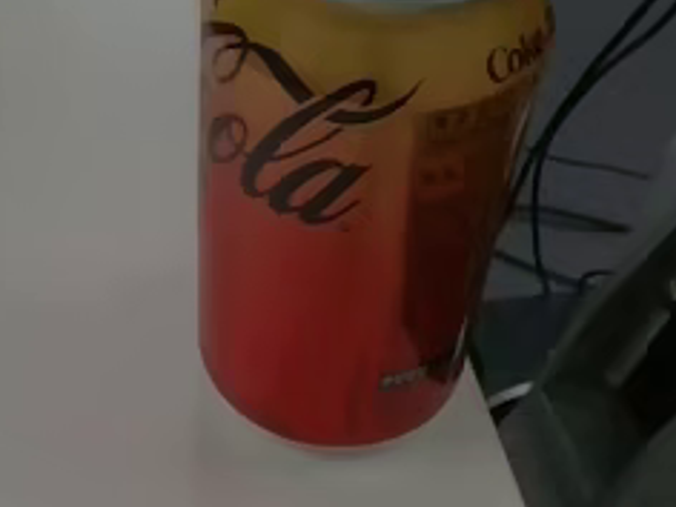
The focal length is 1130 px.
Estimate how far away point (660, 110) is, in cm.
156.0
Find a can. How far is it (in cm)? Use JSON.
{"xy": [373, 153], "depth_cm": 19.9}
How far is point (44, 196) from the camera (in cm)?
33.4
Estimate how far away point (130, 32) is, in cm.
39.4
